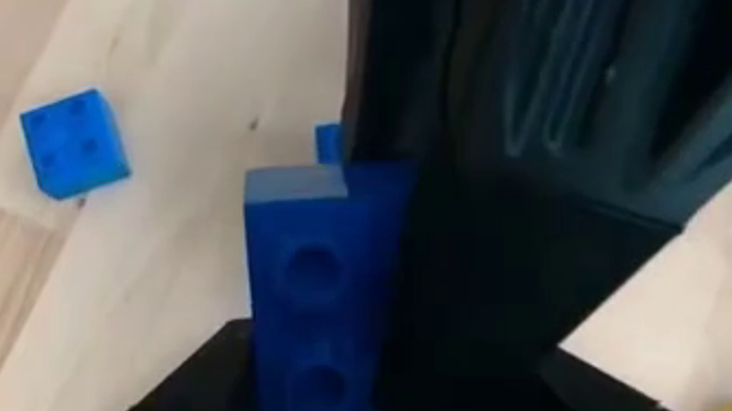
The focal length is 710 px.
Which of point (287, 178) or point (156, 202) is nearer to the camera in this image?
point (287, 178)

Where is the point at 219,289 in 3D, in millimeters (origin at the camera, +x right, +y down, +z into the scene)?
(-56, 32, 266)

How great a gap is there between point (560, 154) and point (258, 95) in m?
0.231

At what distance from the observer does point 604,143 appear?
0.068 m

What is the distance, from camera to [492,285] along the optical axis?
0.250ft

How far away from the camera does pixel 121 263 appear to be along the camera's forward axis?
0.876 ft

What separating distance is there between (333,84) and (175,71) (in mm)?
65

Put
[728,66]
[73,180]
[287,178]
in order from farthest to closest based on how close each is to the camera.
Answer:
[73,180] → [287,178] → [728,66]

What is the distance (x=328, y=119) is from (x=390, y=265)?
202 mm

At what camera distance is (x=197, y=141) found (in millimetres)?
281

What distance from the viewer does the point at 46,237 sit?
26.8cm

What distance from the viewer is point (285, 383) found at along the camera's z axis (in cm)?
9.2

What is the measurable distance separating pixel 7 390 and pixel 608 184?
253 mm

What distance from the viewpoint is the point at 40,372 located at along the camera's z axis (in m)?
0.255

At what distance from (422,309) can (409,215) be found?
1.1 cm

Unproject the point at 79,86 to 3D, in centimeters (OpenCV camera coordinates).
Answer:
(-11.8, -4.9, 28.5)

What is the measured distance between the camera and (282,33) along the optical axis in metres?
0.294

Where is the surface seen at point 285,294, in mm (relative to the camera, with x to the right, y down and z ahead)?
(-10, 11, 88)

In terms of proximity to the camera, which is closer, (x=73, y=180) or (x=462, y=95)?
(x=462, y=95)

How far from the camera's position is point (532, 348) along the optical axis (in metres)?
0.081

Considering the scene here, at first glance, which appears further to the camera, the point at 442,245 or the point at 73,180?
the point at 73,180

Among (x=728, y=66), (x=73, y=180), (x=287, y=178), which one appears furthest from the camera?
(x=73, y=180)

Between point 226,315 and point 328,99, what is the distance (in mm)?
95
